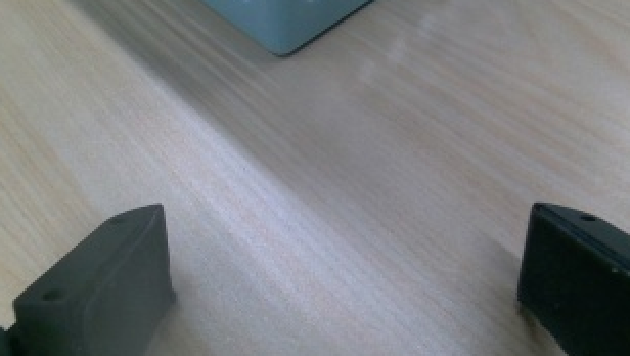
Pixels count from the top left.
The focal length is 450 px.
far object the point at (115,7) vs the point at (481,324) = the point at (115,7)
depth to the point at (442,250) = 109 mm
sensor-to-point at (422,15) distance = 153 mm
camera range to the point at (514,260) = 108 mm
